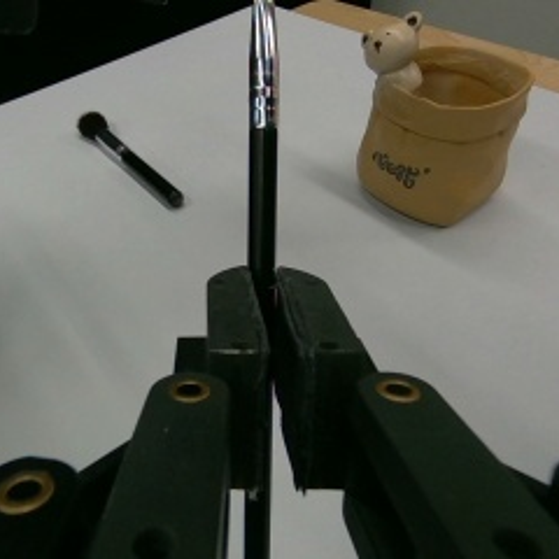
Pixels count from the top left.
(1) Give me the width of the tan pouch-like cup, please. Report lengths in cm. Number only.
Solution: 8
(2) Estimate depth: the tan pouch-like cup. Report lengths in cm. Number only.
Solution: 26
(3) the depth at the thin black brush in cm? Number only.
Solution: 9
